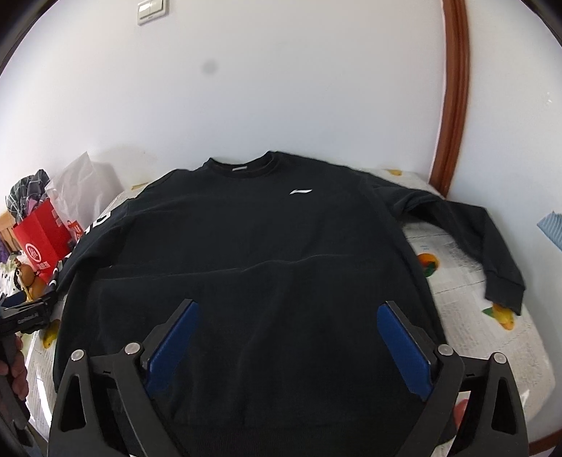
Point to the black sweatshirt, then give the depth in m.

(248, 254), 0.310 m

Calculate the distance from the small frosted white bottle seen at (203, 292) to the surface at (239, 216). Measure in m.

not visible

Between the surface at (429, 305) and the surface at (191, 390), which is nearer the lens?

the surface at (191, 390)

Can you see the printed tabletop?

yes

